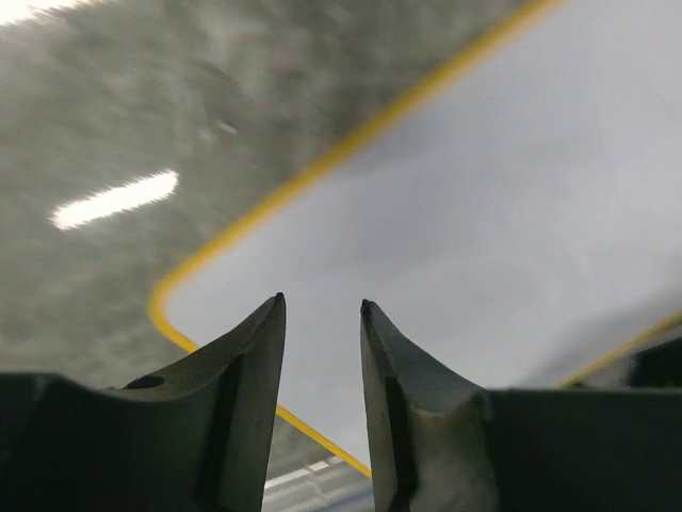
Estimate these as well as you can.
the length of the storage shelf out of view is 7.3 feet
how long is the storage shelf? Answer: 7.3 feet
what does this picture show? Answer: it shows an open dark gripper above a bare white surface with yellow edging, with a grey floor behind it.
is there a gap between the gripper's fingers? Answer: yes, they're apart
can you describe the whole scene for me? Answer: a dark two-fingered gripper reaches in from the bottom of the view, over a smooth white surface with a yellow edge. beyond the edge there's a blurry grey floor with bright streaks of reflected light. nothing is held between the fingers.
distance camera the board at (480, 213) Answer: Approximately 24.1 cm
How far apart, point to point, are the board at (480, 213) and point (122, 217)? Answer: Approximately 18.9 cm
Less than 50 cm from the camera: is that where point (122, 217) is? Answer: Yes
